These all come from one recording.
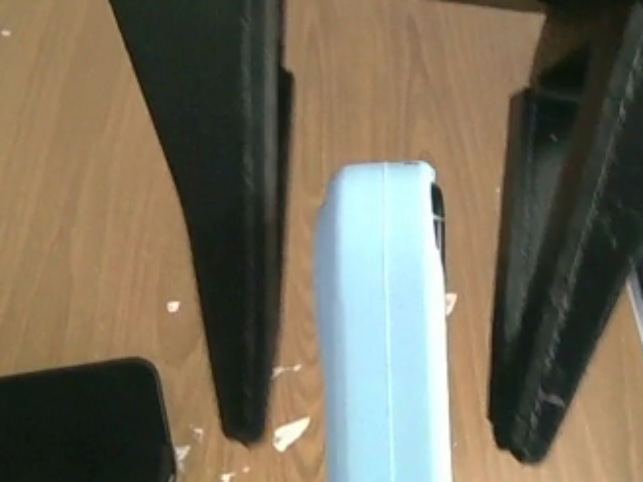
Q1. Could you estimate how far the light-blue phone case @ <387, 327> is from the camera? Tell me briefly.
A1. Close to 7.4 centimeters.

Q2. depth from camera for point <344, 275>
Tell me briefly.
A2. Close to 7.6 centimeters.

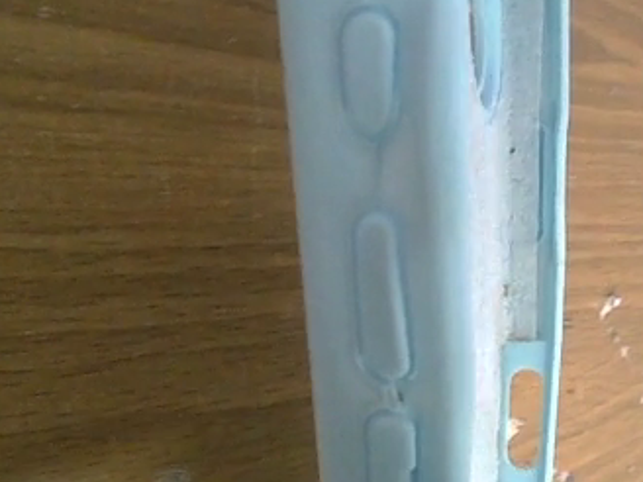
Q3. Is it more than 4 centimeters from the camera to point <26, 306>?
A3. yep

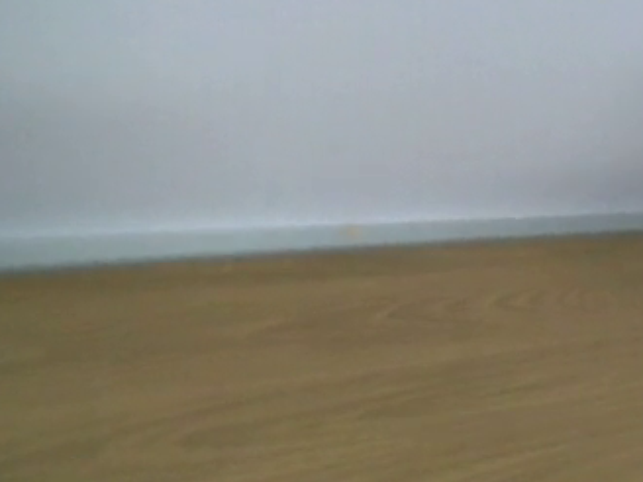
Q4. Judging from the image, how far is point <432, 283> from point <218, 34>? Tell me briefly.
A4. About 25.1 centimeters apart.

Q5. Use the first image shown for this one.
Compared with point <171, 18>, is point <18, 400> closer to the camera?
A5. nope

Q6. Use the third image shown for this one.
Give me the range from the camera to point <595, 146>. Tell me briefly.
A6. About 62.2 centimeters.

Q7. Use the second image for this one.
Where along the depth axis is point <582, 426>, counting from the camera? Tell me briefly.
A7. Estimated at 19.2 centimeters.

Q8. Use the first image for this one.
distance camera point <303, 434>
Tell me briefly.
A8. Depth: 37.5 centimeters.

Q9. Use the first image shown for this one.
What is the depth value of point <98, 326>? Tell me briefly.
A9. Point <98, 326> sits about 39.2 centimeters away.

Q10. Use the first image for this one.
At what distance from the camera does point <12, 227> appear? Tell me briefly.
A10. 41.9 centimeters.

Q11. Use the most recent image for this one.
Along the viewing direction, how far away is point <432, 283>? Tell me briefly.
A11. The camera is 57.7 centimeters from point <432, 283>.

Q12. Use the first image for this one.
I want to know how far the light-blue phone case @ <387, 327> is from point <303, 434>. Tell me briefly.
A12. Estimated: 31.3 centimeters.

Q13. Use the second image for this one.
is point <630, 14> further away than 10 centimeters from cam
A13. yep

